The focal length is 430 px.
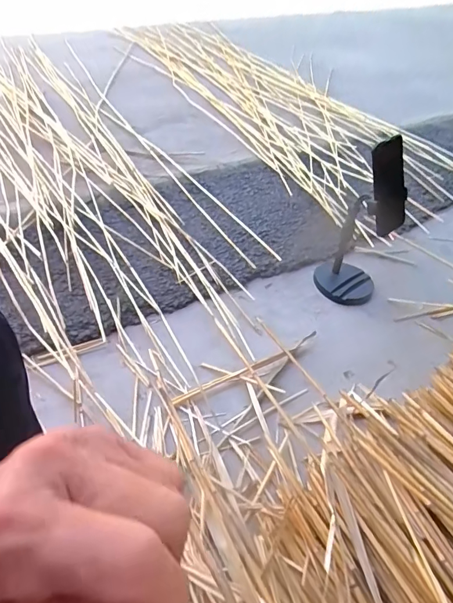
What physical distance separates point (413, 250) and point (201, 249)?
531mm

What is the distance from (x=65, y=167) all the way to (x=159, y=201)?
38.8 cm

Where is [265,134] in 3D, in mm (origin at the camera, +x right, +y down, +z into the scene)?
(127, -543, 1407)

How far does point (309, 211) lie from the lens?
1130 mm

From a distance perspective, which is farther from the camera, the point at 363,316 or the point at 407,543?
the point at 363,316

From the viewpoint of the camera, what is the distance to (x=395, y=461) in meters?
0.496

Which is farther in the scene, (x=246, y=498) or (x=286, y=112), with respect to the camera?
(x=286, y=112)

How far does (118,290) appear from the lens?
88.1cm

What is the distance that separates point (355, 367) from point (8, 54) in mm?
2492

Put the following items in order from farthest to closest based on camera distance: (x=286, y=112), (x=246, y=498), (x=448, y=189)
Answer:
1. (x=286, y=112)
2. (x=448, y=189)
3. (x=246, y=498)

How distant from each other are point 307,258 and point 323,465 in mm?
581

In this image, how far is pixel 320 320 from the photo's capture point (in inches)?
34.90

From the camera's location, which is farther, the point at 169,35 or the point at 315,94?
the point at 169,35

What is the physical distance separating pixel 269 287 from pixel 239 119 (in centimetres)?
86.5

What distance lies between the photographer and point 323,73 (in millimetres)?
2266

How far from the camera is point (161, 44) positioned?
2.203 metres

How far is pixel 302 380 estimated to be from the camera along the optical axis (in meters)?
0.761

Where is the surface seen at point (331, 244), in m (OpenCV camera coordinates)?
(0.247, -0.135, 1.024)

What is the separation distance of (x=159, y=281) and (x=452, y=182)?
0.981m

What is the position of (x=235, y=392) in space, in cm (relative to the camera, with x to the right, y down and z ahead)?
(1.5, 15.3, 73.0)

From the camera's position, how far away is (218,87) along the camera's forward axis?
5.973 ft

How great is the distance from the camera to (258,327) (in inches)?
32.81

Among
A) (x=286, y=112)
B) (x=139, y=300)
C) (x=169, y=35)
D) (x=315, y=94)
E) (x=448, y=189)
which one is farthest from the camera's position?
(x=169, y=35)
